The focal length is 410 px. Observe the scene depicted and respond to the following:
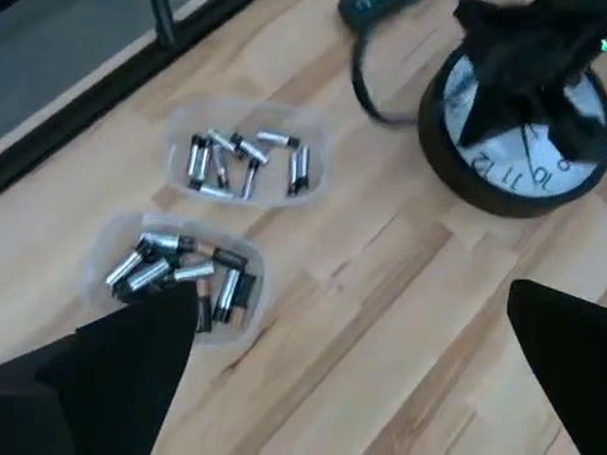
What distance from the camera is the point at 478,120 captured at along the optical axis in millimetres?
368

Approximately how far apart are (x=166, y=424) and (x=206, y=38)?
422 mm

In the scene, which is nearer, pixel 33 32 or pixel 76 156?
pixel 76 156

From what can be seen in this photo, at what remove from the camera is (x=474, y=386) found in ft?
1.340

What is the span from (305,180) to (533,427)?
350 mm

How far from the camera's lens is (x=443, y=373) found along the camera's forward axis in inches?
16.10

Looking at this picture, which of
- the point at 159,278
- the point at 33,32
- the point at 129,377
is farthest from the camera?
the point at 33,32

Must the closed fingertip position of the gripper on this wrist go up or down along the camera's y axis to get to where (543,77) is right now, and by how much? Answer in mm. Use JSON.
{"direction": "up", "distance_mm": 139}

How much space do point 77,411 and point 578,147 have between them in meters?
0.396

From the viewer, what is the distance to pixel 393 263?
43.7cm

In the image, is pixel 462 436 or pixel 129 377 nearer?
pixel 129 377

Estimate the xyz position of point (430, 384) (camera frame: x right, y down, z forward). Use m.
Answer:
(0.128, 0.159, 0.404)

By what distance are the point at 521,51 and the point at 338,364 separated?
31.6 cm

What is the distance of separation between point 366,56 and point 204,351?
0.396 metres

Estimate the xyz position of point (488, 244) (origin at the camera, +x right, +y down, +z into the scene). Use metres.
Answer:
(0.211, 0.020, 0.456)

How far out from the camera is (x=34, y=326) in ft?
1.246

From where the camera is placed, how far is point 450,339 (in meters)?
0.420

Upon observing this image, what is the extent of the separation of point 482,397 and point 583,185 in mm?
243

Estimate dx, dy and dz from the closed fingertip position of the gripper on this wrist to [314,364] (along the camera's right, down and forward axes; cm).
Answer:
(-0.4, 11.4, 28.9)

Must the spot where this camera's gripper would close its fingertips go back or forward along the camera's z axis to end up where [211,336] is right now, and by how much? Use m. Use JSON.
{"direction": "forward", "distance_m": 0.286}

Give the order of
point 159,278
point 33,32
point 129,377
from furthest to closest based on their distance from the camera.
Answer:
point 33,32 > point 159,278 > point 129,377

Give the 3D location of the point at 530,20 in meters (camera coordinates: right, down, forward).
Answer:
(0.168, -0.153, 0.294)

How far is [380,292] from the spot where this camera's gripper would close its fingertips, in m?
0.328

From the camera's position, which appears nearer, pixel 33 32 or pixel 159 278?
pixel 159 278

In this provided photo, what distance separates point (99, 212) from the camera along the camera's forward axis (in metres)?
0.418

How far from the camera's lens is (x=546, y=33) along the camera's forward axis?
29.7cm

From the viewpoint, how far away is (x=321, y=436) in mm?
379
